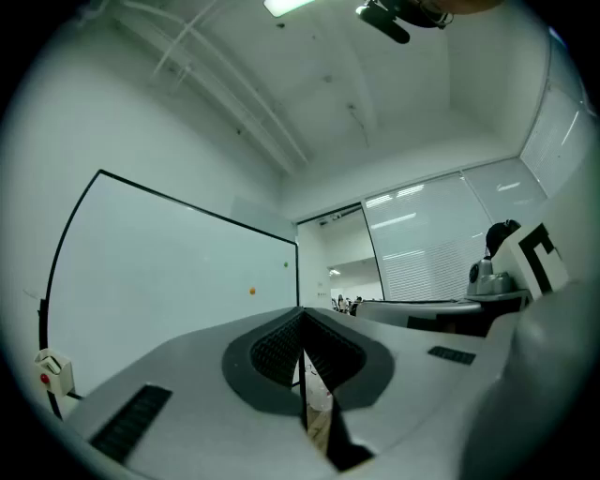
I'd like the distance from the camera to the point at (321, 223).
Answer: Depth: 3.74 m.
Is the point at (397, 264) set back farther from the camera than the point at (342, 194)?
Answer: No
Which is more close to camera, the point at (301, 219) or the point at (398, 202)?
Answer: The point at (398, 202), it seems.
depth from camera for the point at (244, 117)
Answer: I'd estimate 1.39 m.
